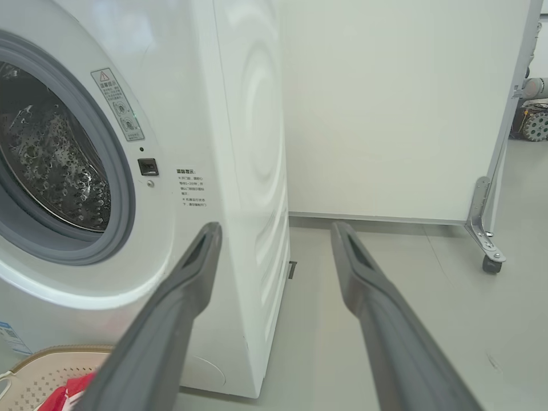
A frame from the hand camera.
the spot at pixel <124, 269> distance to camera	42 centimetres
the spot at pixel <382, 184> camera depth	93 centimetres
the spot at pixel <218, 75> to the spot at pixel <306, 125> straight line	63 centimetres
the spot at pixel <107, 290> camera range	45 centimetres
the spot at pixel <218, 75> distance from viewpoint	30 centimetres
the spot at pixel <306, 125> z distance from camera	90 centimetres
